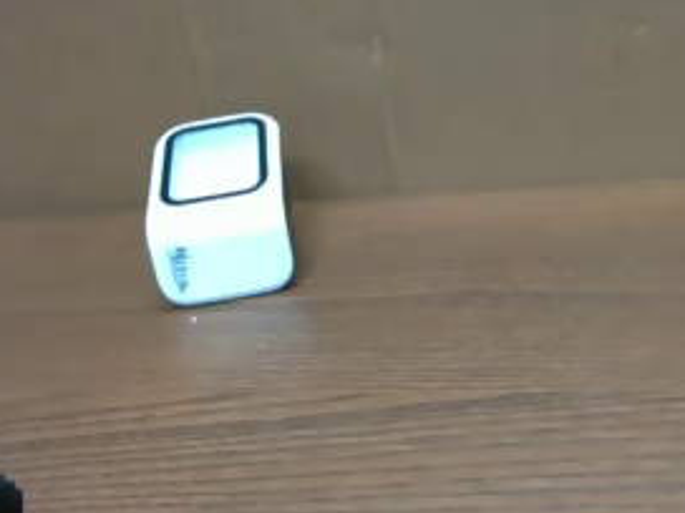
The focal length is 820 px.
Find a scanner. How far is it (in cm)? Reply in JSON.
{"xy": [220, 209], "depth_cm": 50.6}
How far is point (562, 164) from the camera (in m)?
0.625
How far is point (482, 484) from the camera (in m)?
0.354
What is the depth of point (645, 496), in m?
0.333
